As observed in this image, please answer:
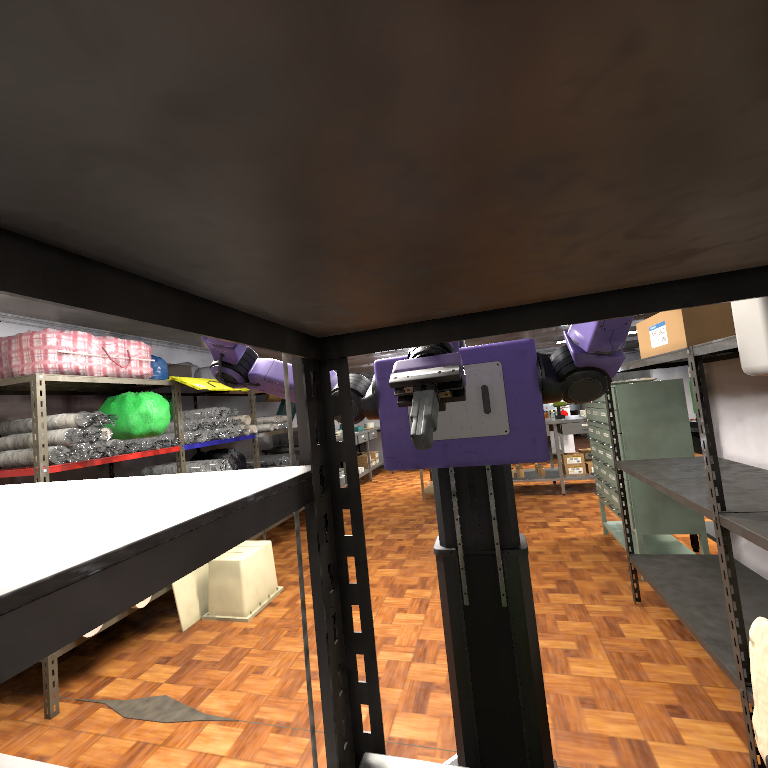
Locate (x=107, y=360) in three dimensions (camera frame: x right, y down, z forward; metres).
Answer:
(-1.541, -0.131, 2.099)

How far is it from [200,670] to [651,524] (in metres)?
2.629

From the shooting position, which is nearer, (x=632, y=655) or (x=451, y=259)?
(x=451, y=259)

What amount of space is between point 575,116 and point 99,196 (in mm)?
161

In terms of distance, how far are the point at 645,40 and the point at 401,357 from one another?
0.715 m

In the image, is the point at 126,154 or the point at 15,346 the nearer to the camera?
the point at 126,154

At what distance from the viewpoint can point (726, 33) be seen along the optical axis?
0.094 metres

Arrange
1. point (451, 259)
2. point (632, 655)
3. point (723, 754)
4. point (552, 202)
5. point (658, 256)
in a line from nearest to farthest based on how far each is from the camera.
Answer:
point (552, 202) → point (451, 259) → point (658, 256) → point (723, 754) → point (632, 655)

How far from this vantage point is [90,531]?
236 mm

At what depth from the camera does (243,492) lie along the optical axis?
1.033 feet

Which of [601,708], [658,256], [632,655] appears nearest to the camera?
[658,256]

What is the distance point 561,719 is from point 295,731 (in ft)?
3.287

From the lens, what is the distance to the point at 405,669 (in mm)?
1732

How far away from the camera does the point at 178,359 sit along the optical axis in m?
3.439

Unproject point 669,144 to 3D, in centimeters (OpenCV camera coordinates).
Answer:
(10.3, -8.7, 13.6)

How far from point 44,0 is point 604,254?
26.9 cm

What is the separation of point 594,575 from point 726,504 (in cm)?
146.2

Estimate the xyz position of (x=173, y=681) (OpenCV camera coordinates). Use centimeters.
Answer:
(-101.4, 143.3, 181.3)

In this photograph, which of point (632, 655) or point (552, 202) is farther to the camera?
point (632, 655)

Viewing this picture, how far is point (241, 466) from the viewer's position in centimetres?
309.5

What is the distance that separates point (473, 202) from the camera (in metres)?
0.162

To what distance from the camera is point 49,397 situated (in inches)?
94.36

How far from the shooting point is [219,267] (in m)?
0.202
